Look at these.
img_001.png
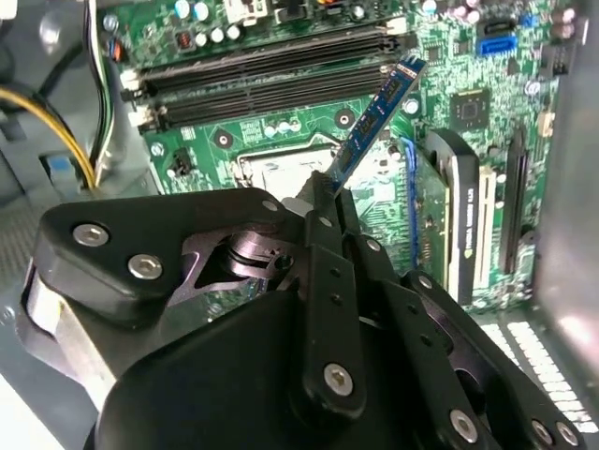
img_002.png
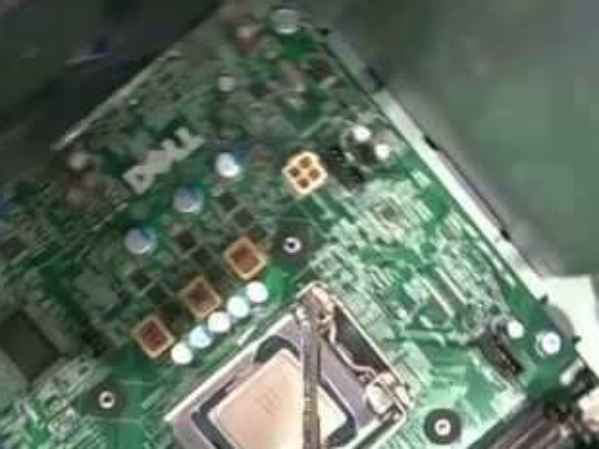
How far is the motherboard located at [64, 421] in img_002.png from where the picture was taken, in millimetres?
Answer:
Estimated at 228 millimeters.
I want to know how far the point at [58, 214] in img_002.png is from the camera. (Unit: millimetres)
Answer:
236 millimeters or so.
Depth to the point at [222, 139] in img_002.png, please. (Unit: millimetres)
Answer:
The depth is 244 millimeters.
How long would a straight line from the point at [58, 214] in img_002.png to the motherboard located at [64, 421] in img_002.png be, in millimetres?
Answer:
It's about 64 millimeters.
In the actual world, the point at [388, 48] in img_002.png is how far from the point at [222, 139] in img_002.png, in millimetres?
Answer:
Roughly 57 millimeters in a straight line.
